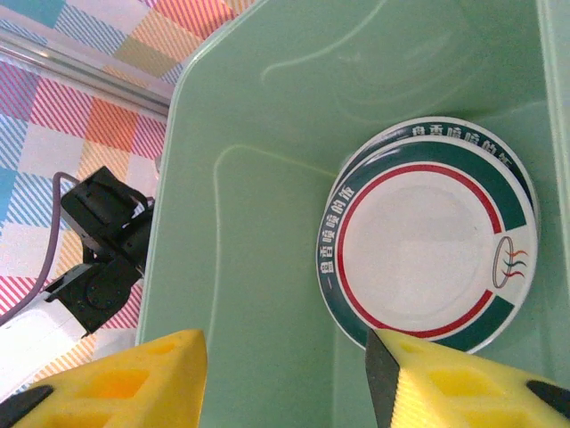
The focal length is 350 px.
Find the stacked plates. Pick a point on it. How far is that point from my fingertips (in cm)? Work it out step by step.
Where the fingertips would meet: pixel (286, 347), depth ≈ 9.3 cm
Stacked plates: pixel (419, 259), depth ≈ 28.4 cm
Ahead = object depth − fingertip depth = 28.4 − 9.3 = 19.1 cm
Right of the fingertips ≈ 11.1 cm
Down from the fingertips ≈ 0.1 cm
Total distance = √(ahead² + right² + down²) = √(19.1² + 11.1² + 0.1²) = 22.1 cm
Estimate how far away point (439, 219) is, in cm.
28.1
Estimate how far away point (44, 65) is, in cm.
60.2
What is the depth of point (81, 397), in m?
0.06
